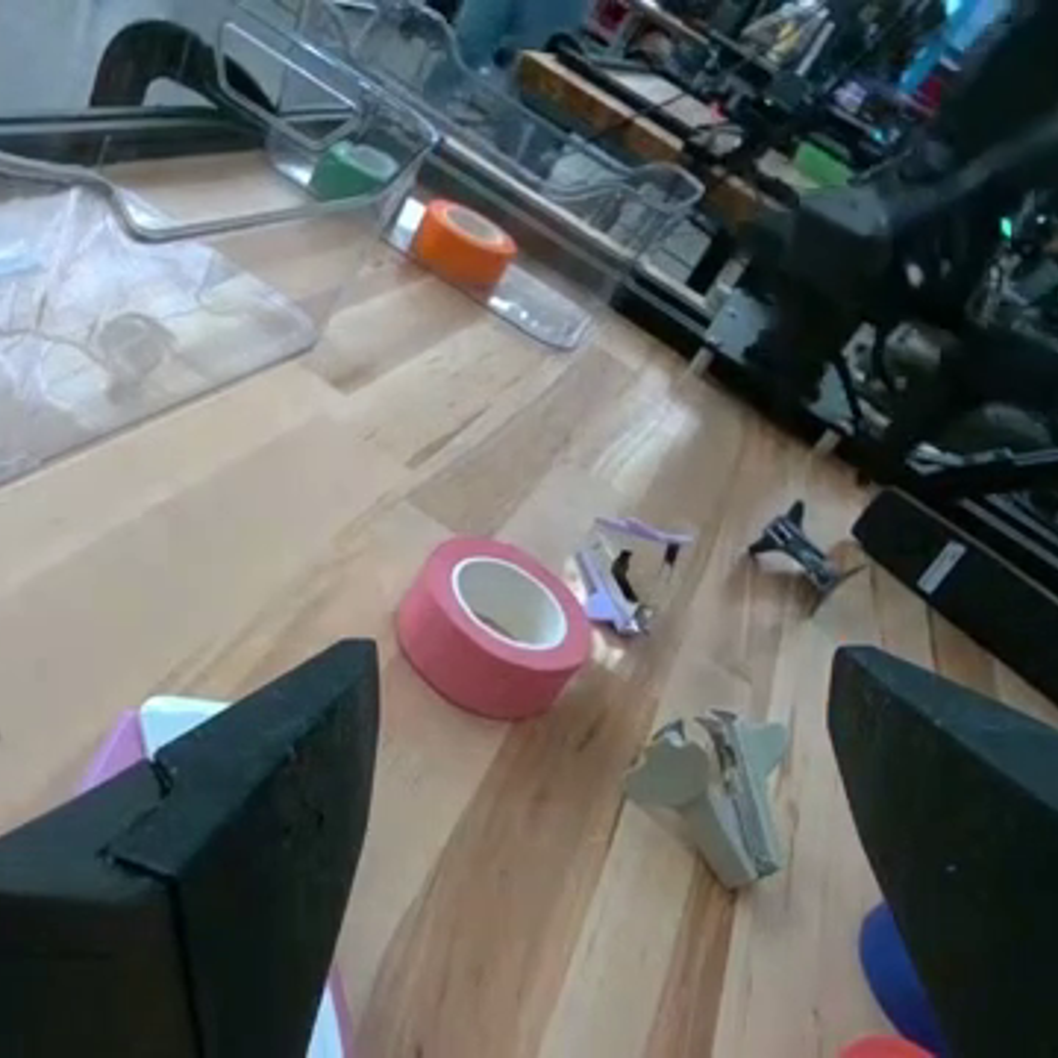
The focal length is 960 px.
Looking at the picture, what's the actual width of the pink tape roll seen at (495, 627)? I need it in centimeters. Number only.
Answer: 6.1
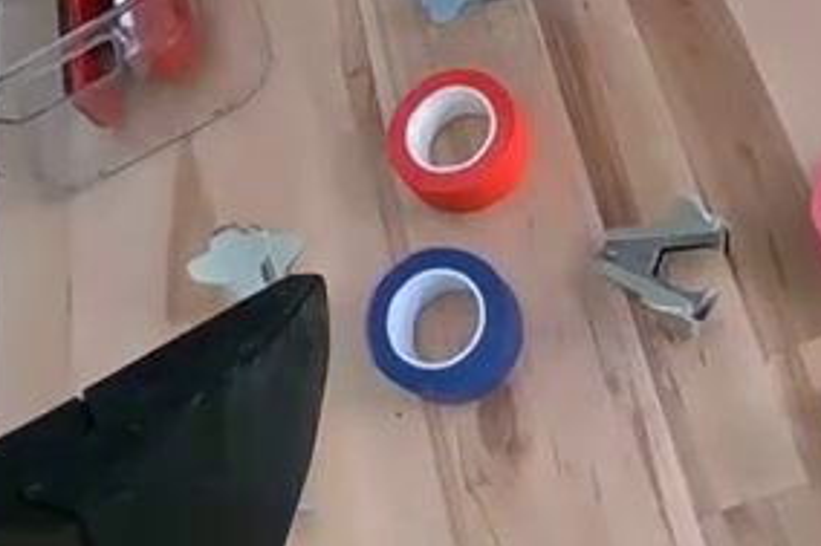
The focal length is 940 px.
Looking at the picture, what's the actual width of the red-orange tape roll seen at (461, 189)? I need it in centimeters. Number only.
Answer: 6.4
